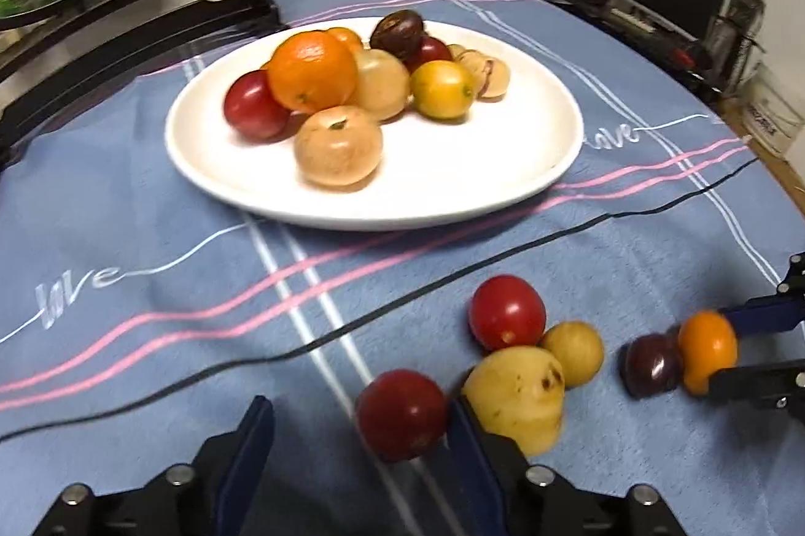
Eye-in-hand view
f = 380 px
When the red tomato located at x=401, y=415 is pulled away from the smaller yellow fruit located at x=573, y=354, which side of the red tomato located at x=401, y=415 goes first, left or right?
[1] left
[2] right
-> 1
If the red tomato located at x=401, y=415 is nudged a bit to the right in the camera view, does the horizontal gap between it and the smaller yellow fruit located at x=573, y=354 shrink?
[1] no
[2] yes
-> 2
